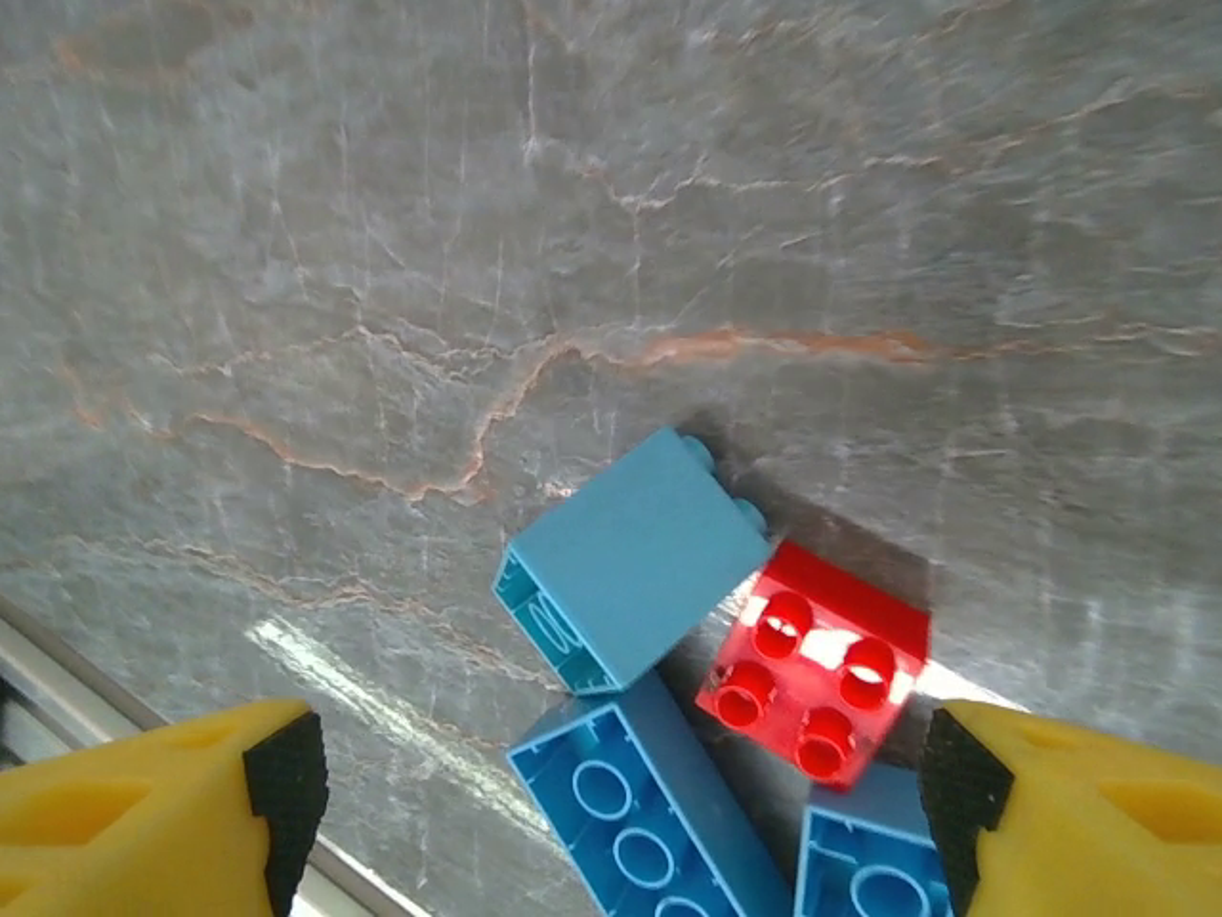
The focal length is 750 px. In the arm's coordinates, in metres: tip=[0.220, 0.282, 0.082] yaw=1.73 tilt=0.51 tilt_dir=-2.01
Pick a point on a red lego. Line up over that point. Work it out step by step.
Red lego: at (821, 660)
Where the gripper would land: (725, 611)
Offset right in the picture ≈ 0.016 m
Offset up in the picture ≈ -0.008 m
Picture right, in the arm's axes = (cos(yaw), sin(yaw)) = (cos(1.73), sin(1.73)) = (-0.159, 0.987)
Picture up, in the arm's axes = (-sin(yaw), cos(yaw)) = (-0.987, -0.159)
Move = offset right × picture right + offset up × picture up = 0.016 × (-0.159, 0.987) + (-0.008) × (-0.987, -0.159) = (0.005, 0.017) m
Target = tip + move = (0.220, 0.282) + (0.005, 0.017) = (0.225, 0.299) m
Length of the move = √(0.005² + 0.017²) = 0.018 m
Lined up before moving (within 0.02 m)? 0.018 < 0.02, so yes
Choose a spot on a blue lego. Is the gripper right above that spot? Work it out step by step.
Blue lego: at (646, 820)
Where the gripper would land: (725, 611)
Offset right in the picture ≈ -0.017 m
Offset up in the picture ≈ -0.049 m
Picture right, in the arm's axes = (cos(yaw), sin(yaw)) = (cos(1.73), sin(1.73)) = (-0.159, 0.987)
Picture up, in the arm's axes = (-sin(yaw), cos(yaw)) = (-0.987, -0.159)
Move = offset right × picture right + offset up × picture up = -0.017 × (-0.159, 0.987) + (-0.049) × (-0.987, -0.159) = (0.051, -0.009) m
Target = tip + move = (0.220, 0.282) + (0.051, -0.009) = (0.271, 0.273) m
Length of the move = √(0.051² + (-0.009)²) = 0.052 m
Lined up (within 0.02 m)? 0.052 ≥ 0.02, so no
